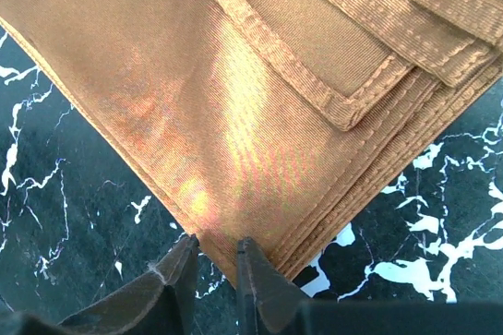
Query: Compared with the jaws, is the cloth at pixel (268, 86) on the left or the right?
Result: right
Query: How far forward of the tool tip is the cloth at pixel (268, 86), along the tool axis?
Result: 3.4 cm
